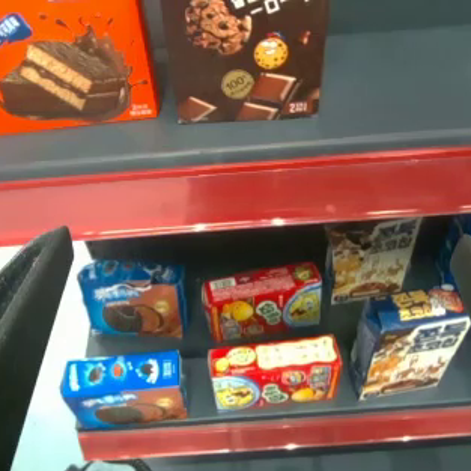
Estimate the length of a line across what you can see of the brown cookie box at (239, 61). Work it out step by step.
Real span ≈ 8.3 cm
Edge pixels: (169, 61), (322, 61)
Span in pixels = 322 - 169 = 153 px
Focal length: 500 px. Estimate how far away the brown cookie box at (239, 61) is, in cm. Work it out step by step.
Distance from the camera = focal length * real span / span in pixels = 500 * 8.3 / 153 = 27.1 cm
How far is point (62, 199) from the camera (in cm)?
28.6
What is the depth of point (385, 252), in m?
0.604
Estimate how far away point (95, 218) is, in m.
0.292
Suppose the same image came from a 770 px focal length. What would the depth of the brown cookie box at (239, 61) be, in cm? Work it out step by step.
Distance from the camera = focal length * real span / span in pixels = 770 * 8.3 / 153 = 41.8 cm
